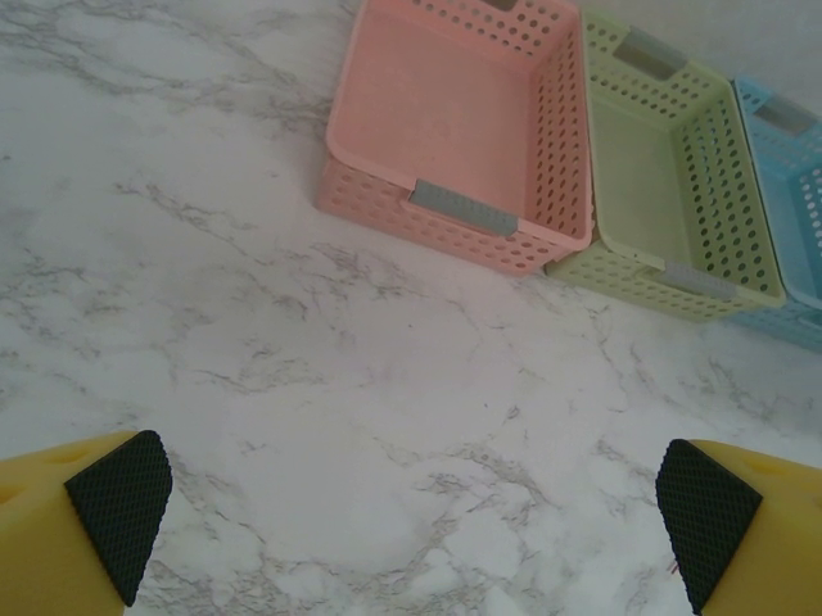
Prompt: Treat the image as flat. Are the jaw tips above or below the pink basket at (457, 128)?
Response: The jaw tips appear below the pink basket at (457, 128) in the image.

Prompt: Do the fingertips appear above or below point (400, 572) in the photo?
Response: In the photo, the fingertips are above point (400, 572).

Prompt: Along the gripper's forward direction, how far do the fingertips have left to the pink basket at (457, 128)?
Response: About 17.2 inches, forward only.

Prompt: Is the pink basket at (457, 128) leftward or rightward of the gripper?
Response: Right for the pink basket at (457, 128).

